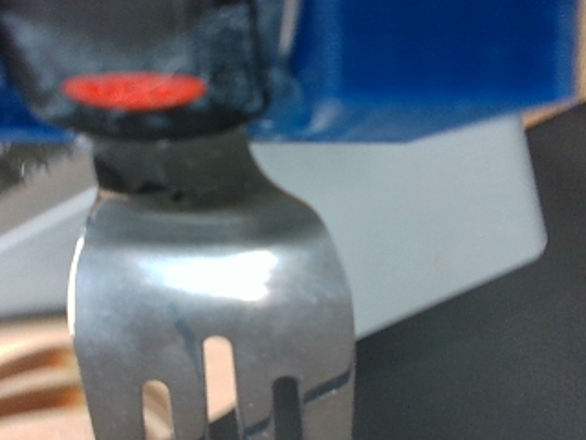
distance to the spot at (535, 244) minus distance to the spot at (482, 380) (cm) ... -13
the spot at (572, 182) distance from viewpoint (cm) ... 53
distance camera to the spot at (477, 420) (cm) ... 44
